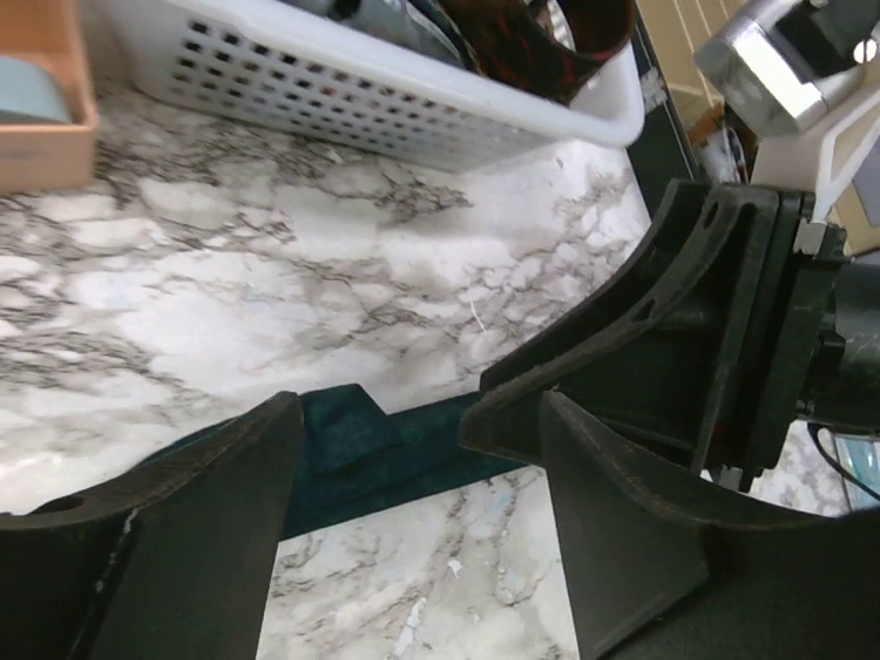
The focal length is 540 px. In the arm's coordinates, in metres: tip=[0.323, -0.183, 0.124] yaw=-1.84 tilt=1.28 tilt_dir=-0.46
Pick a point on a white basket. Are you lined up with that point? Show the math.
White basket: pixel (264, 62)
Where the gripper would land if lowered vertically: (313, 445)
Offset right in the image: about -0.048 m
Offset up in the image: about 0.134 m
Image right, in the arm's axes = (cos(yaw), sin(yaw)) = (cos(-1.84), sin(-1.84)) = (-0.266, -0.964)
Image up, in the arm's axes = (-sin(yaw), cos(yaw)) = (0.964, -0.266)
Move = offset right * image right + offset up * image up = -0.048 * (-0.266, -0.964) + 0.134 * (0.964, -0.266) = (0.142, 0.011) m
New position = tip + move = (0.323, -0.183) + (0.142, 0.011) = (0.465, -0.172) m
Distance to move = sqrt(0.142^2 + 0.011^2) = 0.142 m
Lined up (within 0.02 m)? 0.142 >= 0.02, so no
